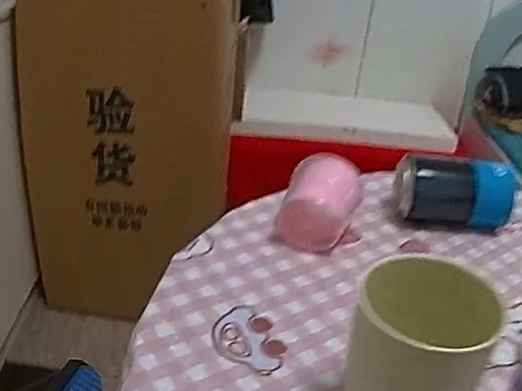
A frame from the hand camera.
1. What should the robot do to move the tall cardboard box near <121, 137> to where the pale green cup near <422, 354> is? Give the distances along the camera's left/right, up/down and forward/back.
right by 0.442 metres, down by 0.219 metres, back by 0.853 metres
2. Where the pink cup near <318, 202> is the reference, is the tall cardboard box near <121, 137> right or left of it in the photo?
left
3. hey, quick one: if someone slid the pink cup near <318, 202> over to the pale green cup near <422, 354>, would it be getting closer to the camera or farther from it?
closer
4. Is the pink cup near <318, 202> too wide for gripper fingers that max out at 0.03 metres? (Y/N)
Y
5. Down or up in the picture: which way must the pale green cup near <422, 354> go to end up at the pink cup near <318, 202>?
up
